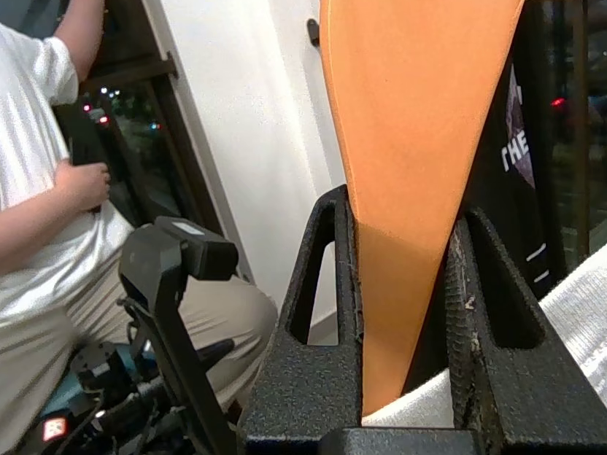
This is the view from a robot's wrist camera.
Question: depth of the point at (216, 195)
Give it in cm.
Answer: Approximately 159.7 cm.

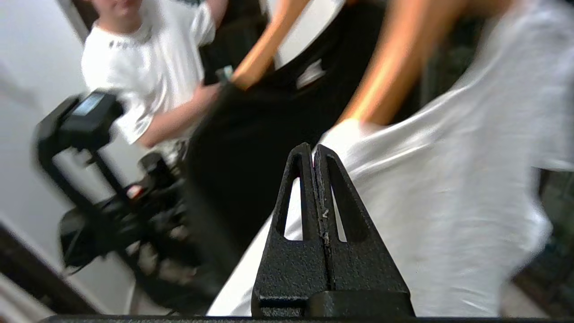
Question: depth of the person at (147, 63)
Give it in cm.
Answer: Approximately 111.5 cm.

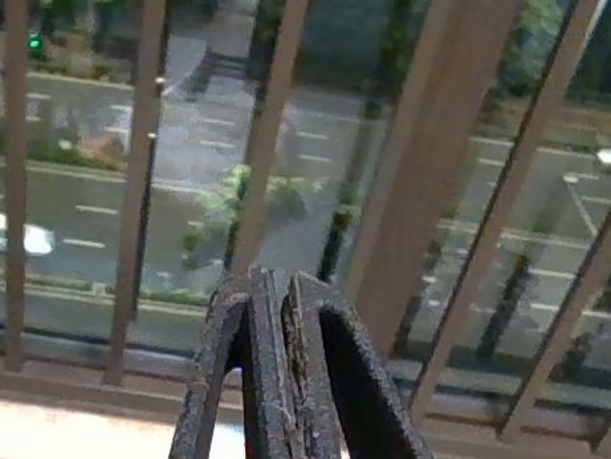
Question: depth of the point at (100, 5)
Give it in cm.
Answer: Approximately 81.6 cm.

